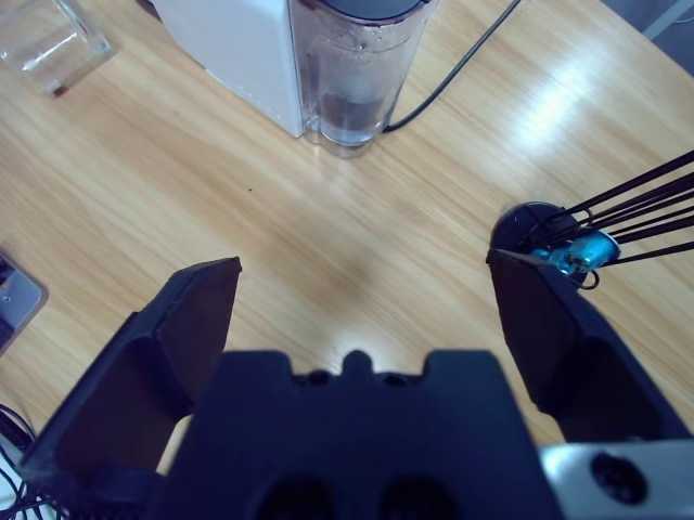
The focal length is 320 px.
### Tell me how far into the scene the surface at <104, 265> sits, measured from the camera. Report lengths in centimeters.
30.7 cm

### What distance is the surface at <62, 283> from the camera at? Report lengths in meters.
0.301 m

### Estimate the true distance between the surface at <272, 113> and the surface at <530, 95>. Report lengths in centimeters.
30.0 cm

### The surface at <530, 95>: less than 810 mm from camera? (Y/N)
Y

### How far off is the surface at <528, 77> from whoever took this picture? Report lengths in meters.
0.382 m

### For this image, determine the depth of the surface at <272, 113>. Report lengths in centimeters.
32.4 cm

